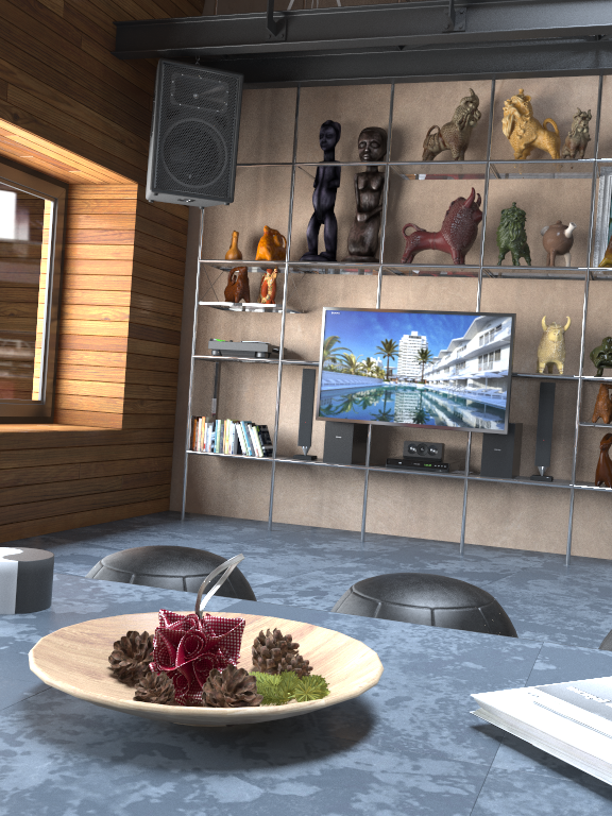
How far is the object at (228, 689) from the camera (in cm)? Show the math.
Endpoints: (202, 695), (262, 696)
Actual size ≈ 6.2 cm
Apparent size = √((262 - 202)² + (696 - 695)²) = 60 px
Focal length ≈ 940 px
Distance = focal length × actual size / apparent size = 940 × 6.2 / 60 = 97.1 cm
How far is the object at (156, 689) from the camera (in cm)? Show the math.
Endpoints: (134, 692), (174, 692)
Actual size ≈ 4.1 cm
Apparent size = 174 - 134 = 40 px
Distance = focal length × actual size / apparent size = 940 × 4.1 / 40 = 96.3 cm
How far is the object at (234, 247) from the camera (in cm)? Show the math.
Endpoints: (234, 230), (234, 260)
Actual size ≈ 17.9 cm
Apparent size = 260 - 230 = 30 px
Distance = focal length × actual size / apparent size = 940 × 17.9 / 30 = 560.9 cm
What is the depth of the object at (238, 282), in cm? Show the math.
Endpoints: (237, 267), (237, 302)
Actual size ≈ 21.7 cm
Apparent size = 302 - 267 = 35 px
Distance = focal length × actual size / apparent size = 940 × 21.7 / 35 = 582.8 cm
